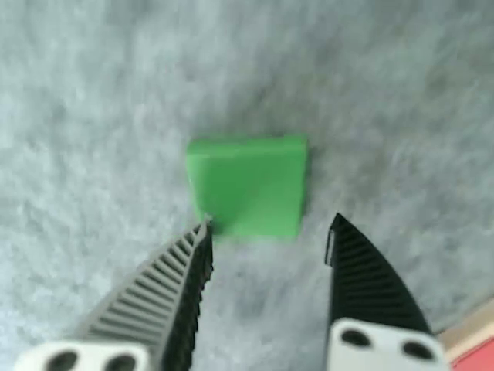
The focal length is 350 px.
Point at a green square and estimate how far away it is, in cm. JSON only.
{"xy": [248, 183], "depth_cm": 10.9}
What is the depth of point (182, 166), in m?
0.115
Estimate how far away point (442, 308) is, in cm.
16.1
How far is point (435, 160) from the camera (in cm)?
11.7
